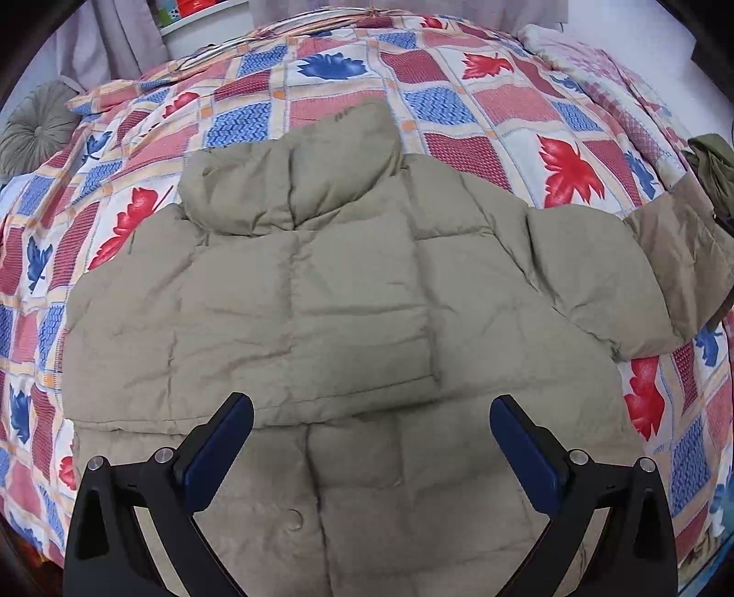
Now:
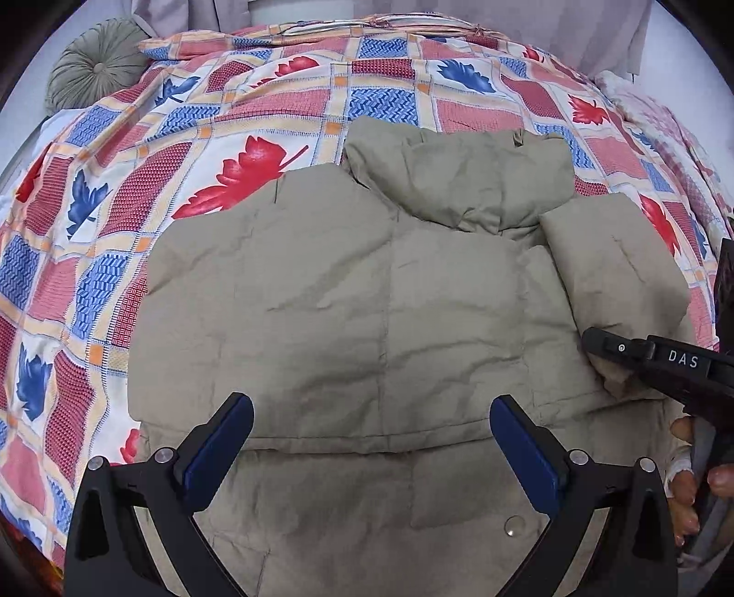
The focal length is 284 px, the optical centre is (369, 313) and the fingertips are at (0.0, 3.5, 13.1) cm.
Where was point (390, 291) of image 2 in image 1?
[181, 309]
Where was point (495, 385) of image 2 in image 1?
[256, 380]
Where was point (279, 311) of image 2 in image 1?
[120, 334]
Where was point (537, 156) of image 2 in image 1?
[335, 135]
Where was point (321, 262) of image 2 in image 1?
[143, 293]
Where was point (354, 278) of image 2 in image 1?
[162, 301]
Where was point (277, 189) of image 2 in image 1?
[133, 238]
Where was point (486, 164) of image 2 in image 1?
[279, 164]
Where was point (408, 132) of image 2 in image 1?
[222, 155]
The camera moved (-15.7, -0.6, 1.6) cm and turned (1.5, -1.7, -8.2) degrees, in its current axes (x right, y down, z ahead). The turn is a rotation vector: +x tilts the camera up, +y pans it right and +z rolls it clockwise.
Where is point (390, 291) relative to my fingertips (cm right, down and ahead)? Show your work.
Same point in image 1: (181, 309)
Lens distortion: too large to triangulate
Estimated depth ≈ 17.8 cm
Right of the camera = (x − centre x) × depth ÷ focal length = (390 − 369) × 17.8 ÷ 284 = 1.3 cm
Down from the camera = (y − centre y) × depth ÷ focal length = (291 − 313) × 17.8 ÷ 284 = -1.4 cm
Offset = (right, down, depth) − fingertips = (1.3, -1.4, 17.8) − (0.0, 3.5, 13.1) = (1.3, -4.9, 4.7) cm
Between the fingers? no
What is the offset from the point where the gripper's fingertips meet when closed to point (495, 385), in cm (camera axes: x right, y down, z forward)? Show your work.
Same point in image 1: (256, 380)
Lens distortion: too large to triangulate
Estimated depth ≈ 16.0 cm
Right of the camera ≈ 7.8 cm
Down from the camera ≈ 4.5 cm
Offset = (right, down, depth) − fingertips = (7.8, 4.5, 16.0) − (0.0, 3.5, 13.1) = (7.8, 1.0, 2.9) cm
Between the fingers? no
